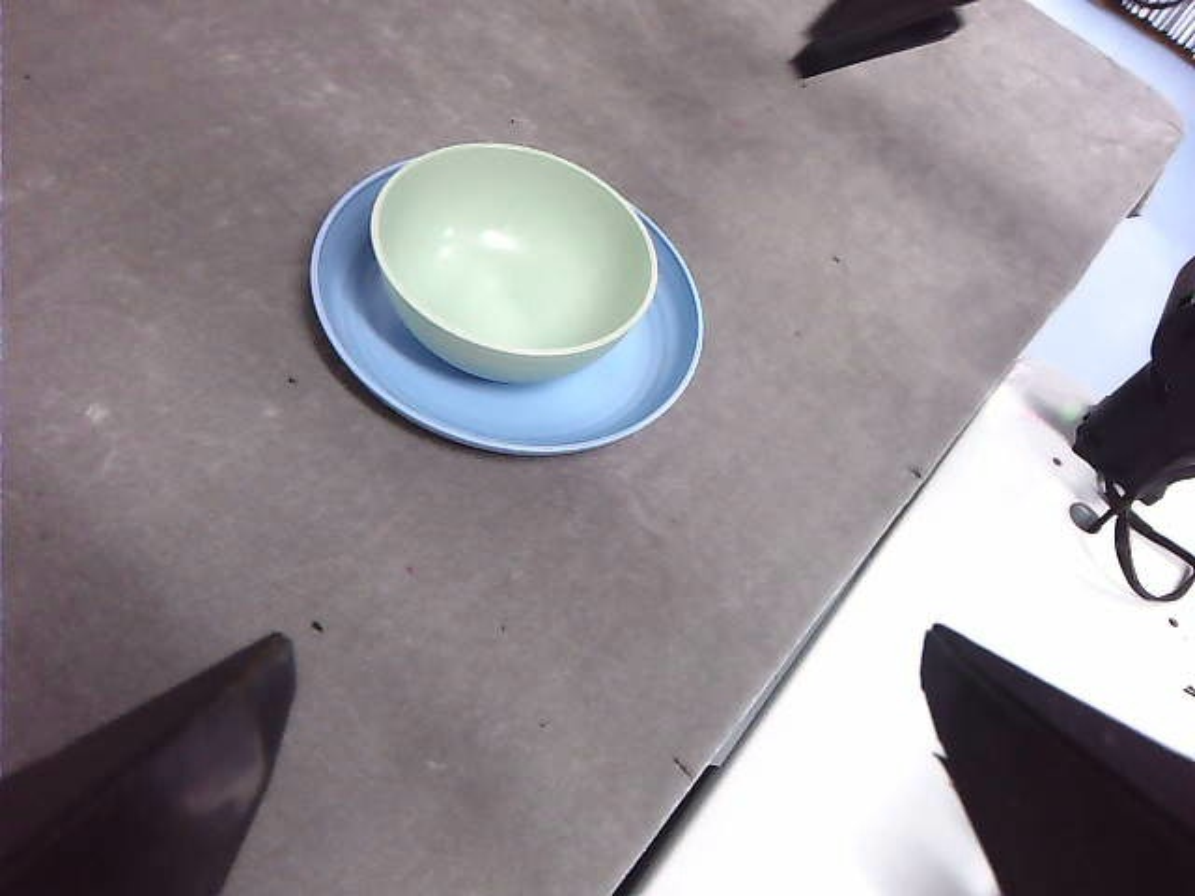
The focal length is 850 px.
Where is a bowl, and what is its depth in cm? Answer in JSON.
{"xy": [516, 262], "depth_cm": 47.1}
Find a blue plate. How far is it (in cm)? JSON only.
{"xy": [587, 409], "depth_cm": 42.5}
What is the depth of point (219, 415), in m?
0.377
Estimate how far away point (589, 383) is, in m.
0.437
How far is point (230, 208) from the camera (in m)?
0.443
